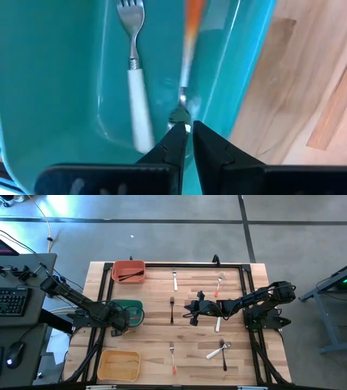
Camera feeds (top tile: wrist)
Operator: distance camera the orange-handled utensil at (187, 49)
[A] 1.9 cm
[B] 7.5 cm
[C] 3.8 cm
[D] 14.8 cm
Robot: [D] 14.8 cm
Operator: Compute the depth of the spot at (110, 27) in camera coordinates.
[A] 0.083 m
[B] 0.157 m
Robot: [B] 0.157 m
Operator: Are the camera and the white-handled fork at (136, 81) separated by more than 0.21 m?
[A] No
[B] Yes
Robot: [A] No
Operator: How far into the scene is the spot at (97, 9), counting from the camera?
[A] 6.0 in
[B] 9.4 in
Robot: [A] 6.0 in
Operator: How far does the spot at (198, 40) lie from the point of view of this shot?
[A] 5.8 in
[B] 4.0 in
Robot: [A] 5.8 in
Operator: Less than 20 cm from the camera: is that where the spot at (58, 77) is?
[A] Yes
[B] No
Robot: [A] Yes
